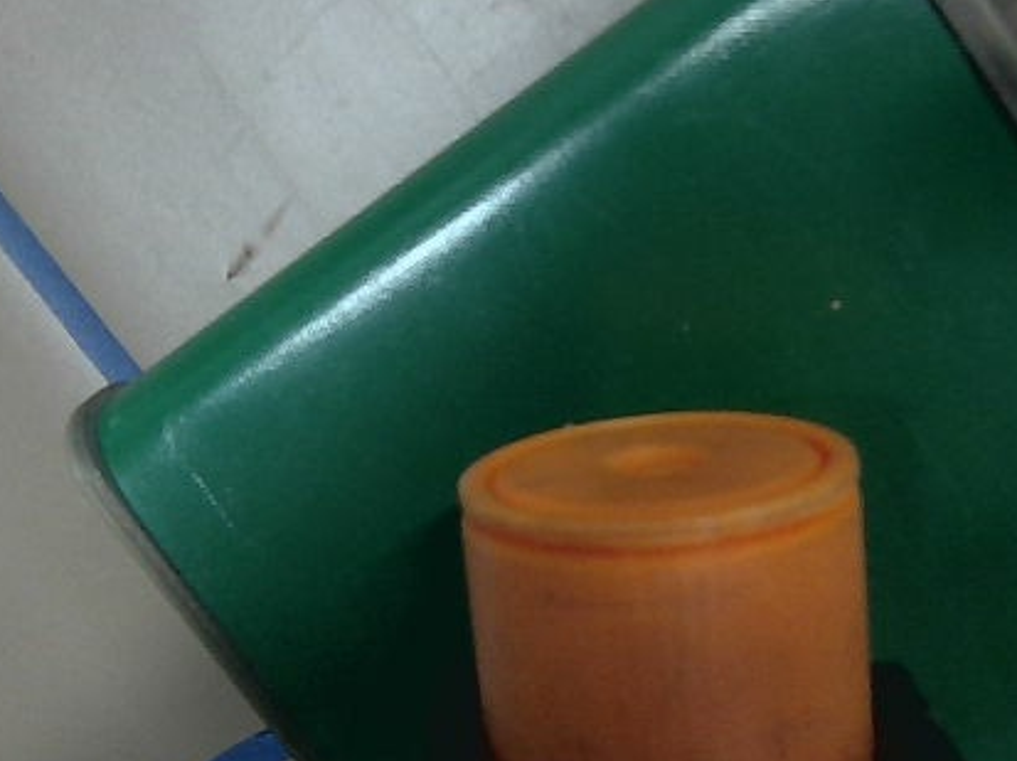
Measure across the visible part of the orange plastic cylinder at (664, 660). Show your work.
Physical size: about 4.6 cm
Edges: (479, 669), (868, 651)
Size in the image = sqrt((868 - 479)^2 + (669 - 651)^2) = 389 px
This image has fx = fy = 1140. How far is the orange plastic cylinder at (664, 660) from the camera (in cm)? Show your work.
Distance = focal length * physical size / size in the image = 1140 * 4.6 / 389 = 13.5 cm
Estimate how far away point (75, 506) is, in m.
0.294
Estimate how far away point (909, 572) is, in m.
0.167
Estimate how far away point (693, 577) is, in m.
0.123
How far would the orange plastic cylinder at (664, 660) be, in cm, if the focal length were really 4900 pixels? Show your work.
Distance = focal length * physical size / size in the image = 4900 * 4.6 / 389 = 57.9 cm
